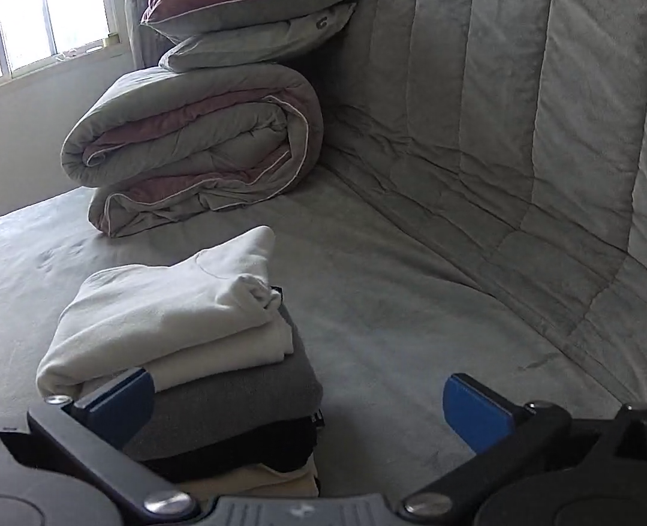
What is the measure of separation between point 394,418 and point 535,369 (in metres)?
0.116

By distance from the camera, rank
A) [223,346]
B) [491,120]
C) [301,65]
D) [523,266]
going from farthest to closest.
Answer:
[301,65] → [491,120] → [523,266] → [223,346]

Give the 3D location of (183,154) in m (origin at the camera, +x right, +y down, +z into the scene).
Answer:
(-0.259, -0.203, 0.787)

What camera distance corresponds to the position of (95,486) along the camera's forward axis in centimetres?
5.9

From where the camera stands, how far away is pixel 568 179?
0.379 metres

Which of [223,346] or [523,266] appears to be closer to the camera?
[223,346]

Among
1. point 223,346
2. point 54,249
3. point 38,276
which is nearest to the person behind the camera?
point 223,346

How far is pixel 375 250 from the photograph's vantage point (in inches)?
21.02

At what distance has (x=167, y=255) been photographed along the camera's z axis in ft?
2.169

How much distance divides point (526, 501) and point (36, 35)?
8.946 ft

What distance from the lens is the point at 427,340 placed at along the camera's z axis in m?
0.373

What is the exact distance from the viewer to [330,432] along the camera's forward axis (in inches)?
12.20

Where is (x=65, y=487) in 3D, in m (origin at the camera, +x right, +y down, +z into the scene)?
(-0.039, 0.034, 0.053)

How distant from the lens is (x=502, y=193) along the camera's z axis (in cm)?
47.3

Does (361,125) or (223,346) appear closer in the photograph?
(223,346)

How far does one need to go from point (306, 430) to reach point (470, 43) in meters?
0.481

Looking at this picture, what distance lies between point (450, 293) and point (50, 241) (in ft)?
2.784

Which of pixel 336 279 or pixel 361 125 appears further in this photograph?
pixel 361 125

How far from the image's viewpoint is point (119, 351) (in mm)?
229

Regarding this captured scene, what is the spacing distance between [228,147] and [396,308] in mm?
523

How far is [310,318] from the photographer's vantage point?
43.9 cm

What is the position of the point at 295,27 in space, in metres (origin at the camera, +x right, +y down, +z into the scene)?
(-0.049, -0.461, 0.786)

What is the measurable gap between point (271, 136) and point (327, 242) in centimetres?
31.5
